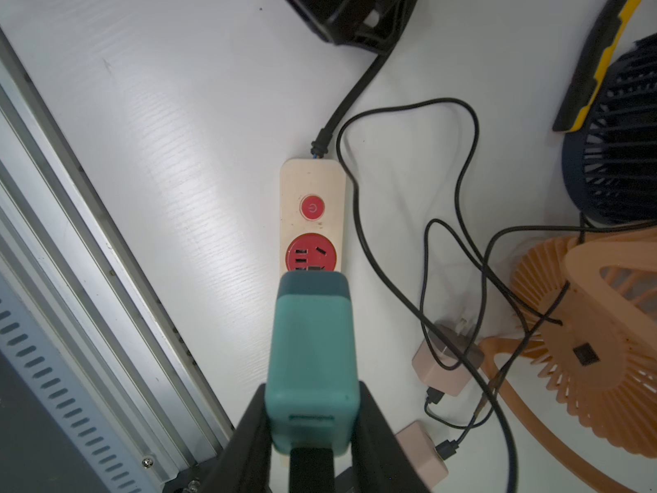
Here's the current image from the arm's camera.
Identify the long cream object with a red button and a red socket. A power strip
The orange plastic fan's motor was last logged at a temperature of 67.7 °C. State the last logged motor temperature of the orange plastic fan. The orange plastic fan's motor was last logged at 67.7 °C.
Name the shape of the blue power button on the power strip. Round, but it's red, not blue.
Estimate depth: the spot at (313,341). 8.3 cm
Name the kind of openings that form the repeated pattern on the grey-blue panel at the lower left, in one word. Slots
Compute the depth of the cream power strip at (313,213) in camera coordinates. 19.6 cm
